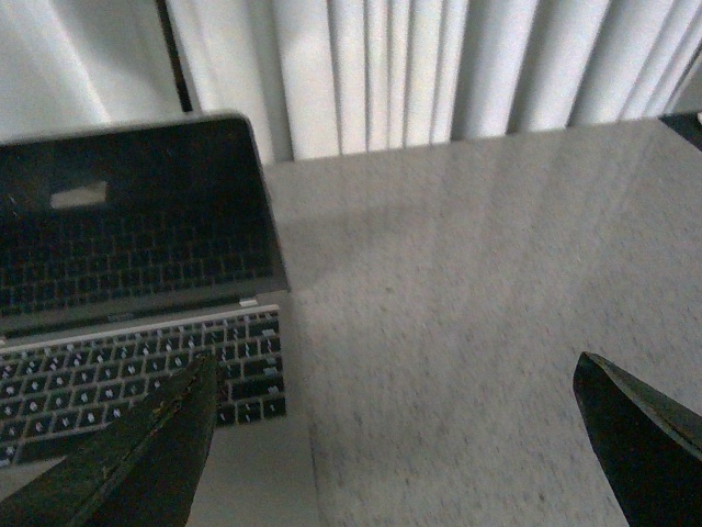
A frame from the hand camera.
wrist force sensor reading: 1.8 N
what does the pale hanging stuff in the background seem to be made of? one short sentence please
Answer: it seems to be made of fabric.
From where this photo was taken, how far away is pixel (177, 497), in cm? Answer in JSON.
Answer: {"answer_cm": 8.4}
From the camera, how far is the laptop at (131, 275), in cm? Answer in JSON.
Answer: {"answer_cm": 34.6}
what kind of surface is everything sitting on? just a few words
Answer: a plain grey tabletop
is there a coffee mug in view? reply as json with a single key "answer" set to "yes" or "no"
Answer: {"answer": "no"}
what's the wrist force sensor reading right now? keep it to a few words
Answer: 1.8 N
